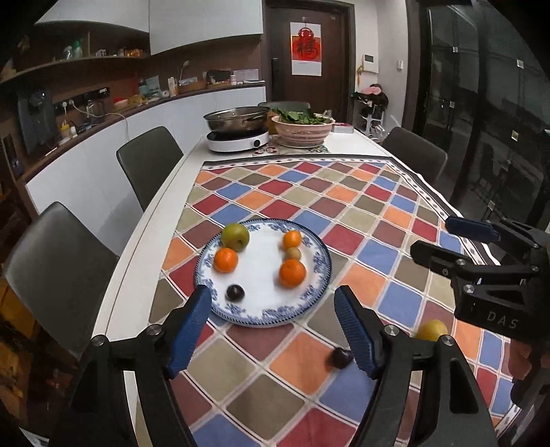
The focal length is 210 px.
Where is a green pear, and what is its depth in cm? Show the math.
Pixel: (234, 236)
Edges: (221, 231), (248, 241)
Apparent span = sqrt((248 - 221)**2 + (241 - 231)**2) = 29 px
True span ~ 4.8 cm
Depth = focal length * true span / apparent span = 210 * 4.8 / 29 = 34.8 cm
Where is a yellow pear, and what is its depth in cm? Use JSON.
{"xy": [431, 330], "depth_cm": 18.9}
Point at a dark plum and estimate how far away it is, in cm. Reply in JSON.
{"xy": [234, 293], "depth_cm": 27.6}
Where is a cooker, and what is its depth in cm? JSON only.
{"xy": [237, 132], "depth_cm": 69.4}
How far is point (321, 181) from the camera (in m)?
0.546
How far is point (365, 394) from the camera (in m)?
0.178
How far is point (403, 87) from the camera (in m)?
1.291
